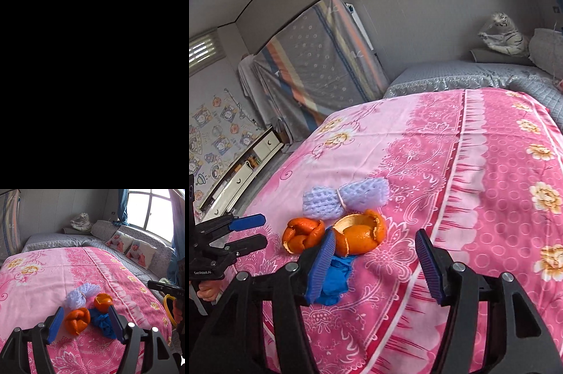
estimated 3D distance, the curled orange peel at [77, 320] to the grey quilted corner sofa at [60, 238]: 145.7 centimetres
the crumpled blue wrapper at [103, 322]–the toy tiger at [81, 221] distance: 220.6 centimetres
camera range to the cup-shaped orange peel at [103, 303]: 20.8 centimetres
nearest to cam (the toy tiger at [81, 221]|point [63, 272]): point [63, 272]
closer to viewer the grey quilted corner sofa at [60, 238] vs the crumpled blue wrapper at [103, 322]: the crumpled blue wrapper
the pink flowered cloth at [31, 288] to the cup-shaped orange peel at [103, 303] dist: 22.7 centimetres
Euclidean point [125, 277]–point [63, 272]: 27.5 centimetres
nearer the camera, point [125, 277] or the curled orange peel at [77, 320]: the curled orange peel at [77, 320]
